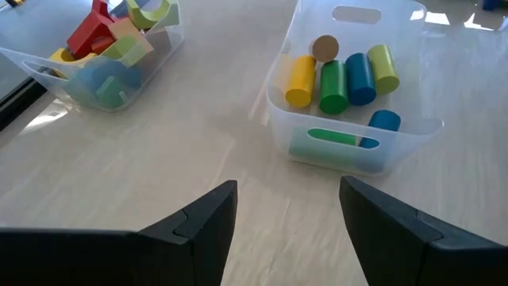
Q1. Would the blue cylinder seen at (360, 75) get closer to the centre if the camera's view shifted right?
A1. Yes.

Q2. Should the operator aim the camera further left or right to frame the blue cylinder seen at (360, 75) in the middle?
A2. Right.

